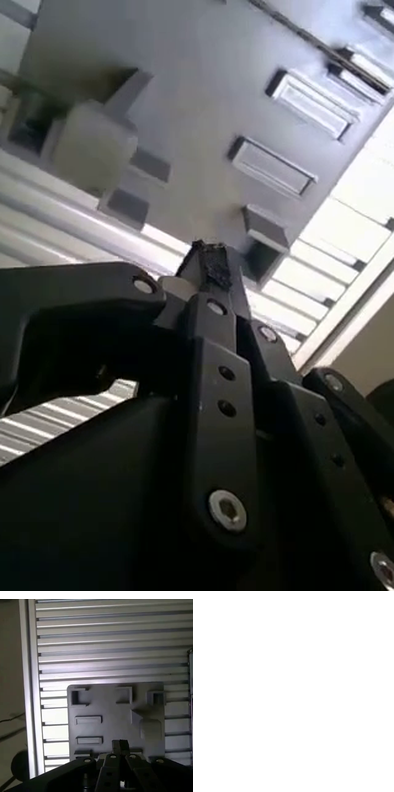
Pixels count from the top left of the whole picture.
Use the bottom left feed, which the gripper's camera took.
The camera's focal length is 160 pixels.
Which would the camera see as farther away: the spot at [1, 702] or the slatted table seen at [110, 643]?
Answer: the spot at [1, 702]
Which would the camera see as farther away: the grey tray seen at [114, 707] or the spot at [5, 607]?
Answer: the spot at [5, 607]
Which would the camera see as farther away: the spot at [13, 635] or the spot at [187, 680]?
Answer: the spot at [13, 635]
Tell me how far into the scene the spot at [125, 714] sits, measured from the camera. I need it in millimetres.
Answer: 350 mm
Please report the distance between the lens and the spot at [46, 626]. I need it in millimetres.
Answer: 368 mm
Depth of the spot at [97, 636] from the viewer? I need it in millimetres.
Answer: 360 mm
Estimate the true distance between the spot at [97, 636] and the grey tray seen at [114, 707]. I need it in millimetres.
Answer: 164 mm
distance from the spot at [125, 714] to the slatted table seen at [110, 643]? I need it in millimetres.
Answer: 163 mm
